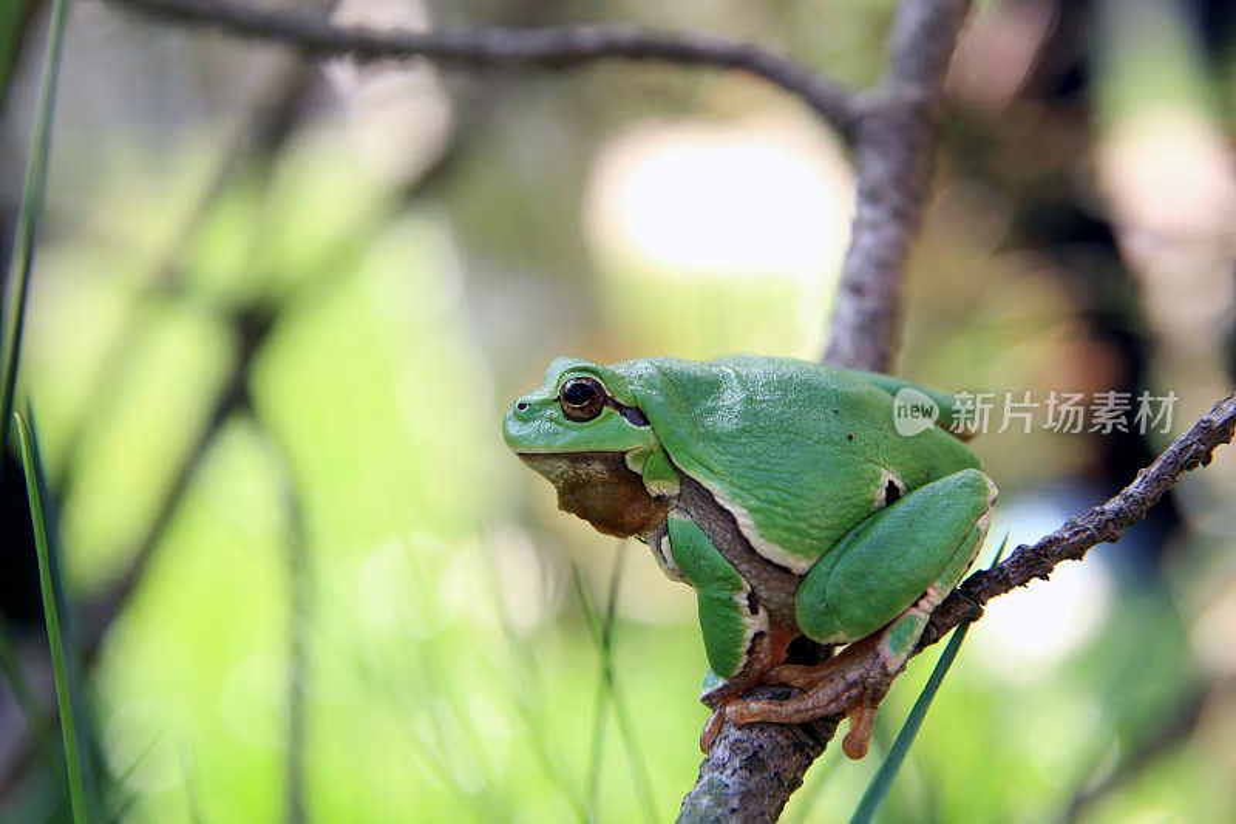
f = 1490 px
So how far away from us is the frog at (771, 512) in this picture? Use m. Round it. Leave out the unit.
0.13
